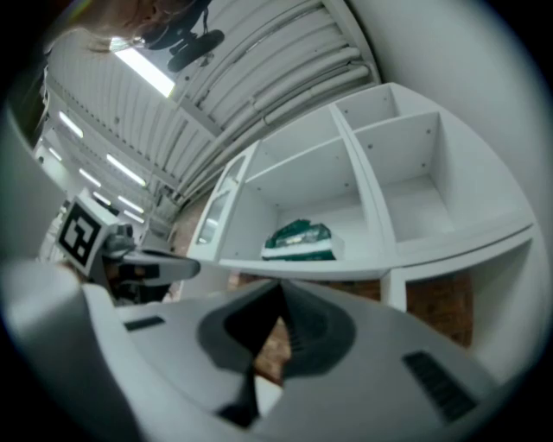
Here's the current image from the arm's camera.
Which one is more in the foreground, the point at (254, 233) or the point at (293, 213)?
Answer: The point at (254, 233) is closest.
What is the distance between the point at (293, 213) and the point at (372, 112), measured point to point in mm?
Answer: 576 millimetres or so.
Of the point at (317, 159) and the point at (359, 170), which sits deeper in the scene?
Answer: The point at (317, 159) is the more distant one.
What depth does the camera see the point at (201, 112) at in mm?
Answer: The depth is 1215 millimetres.
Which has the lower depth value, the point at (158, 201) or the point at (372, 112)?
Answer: The point at (372, 112), it seems.
